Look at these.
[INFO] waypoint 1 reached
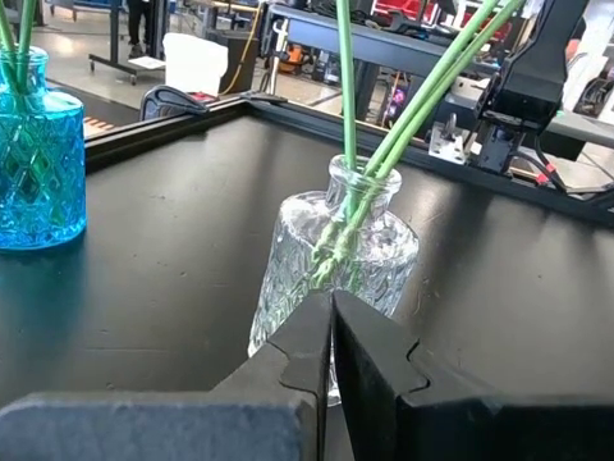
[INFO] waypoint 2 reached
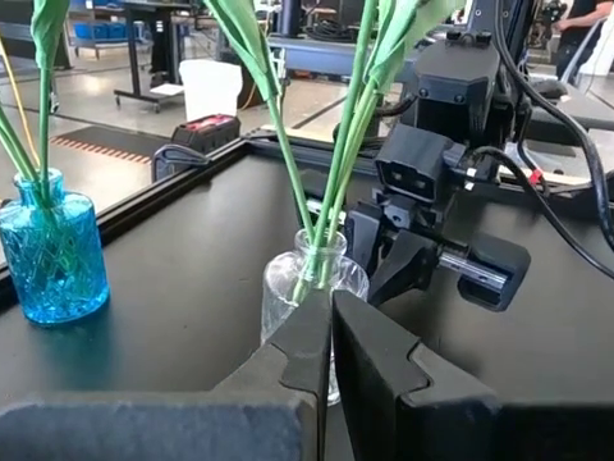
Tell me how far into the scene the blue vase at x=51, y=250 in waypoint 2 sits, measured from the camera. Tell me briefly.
About 0.283 m.
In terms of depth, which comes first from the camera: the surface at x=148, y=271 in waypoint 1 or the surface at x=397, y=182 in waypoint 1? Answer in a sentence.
The nearer one is the surface at x=397, y=182 in waypoint 1.
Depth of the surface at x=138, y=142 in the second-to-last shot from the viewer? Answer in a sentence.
The camera is 0.414 m from the surface at x=138, y=142 in the second-to-last shot.
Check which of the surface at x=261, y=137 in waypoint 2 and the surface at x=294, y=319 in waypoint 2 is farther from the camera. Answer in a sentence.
It's the surface at x=261, y=137 in waypoint 2.
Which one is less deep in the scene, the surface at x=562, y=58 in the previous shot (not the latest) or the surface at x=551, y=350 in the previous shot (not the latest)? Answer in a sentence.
The surface at x=551, y=350 in the previous shot (not the latest) is closest.
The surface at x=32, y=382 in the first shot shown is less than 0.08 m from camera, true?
no
